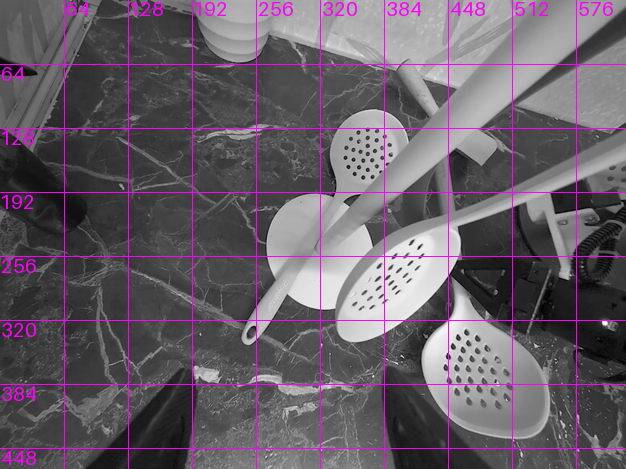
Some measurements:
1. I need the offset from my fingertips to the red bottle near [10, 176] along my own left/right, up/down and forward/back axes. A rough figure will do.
211mm left, 33mm up, 133mm forward.
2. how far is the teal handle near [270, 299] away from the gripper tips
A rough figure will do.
~194mm.
